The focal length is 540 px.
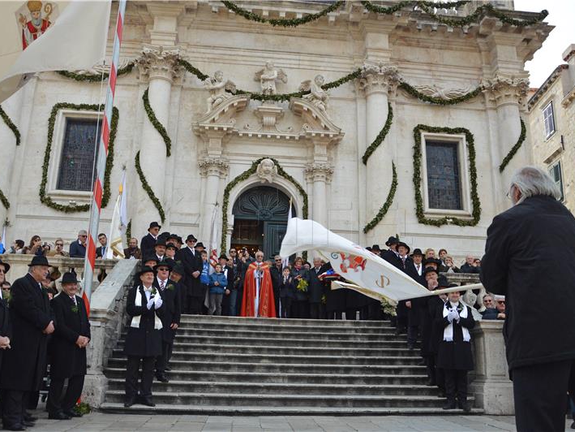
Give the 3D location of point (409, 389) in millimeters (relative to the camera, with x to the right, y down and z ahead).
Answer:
(2122, 3024, 9404)

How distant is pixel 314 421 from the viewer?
25.1 feet

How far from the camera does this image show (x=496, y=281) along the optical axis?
3.36 meters

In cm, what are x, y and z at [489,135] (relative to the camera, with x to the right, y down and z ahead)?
(756, -302, 2023)

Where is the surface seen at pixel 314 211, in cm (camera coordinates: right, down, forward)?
(91, -15, 1835)

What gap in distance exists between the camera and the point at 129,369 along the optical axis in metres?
8.06

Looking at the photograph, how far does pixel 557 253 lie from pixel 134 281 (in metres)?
9.46

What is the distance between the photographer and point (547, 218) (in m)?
3.28

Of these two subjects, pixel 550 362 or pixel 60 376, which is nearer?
pixel 550 362

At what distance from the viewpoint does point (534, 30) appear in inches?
802

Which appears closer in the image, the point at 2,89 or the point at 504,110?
the point at 2,89

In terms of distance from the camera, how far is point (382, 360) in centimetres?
1048

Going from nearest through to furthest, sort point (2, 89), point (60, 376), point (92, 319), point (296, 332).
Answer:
point (2, 89) < point (60, 376) < point (92, 319) < point (296, 332)

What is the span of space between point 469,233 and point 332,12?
941cm

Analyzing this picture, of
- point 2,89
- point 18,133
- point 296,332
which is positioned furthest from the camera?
point 18,133

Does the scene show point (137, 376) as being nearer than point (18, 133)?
Yes

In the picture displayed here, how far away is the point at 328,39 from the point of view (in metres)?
20.3

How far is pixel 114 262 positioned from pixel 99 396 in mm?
4001

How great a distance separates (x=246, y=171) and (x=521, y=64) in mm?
11336

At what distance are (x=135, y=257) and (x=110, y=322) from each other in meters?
5.01

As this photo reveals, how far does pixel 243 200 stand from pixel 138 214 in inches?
148

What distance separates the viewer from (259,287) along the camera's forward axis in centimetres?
1352

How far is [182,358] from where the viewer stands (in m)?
9.90
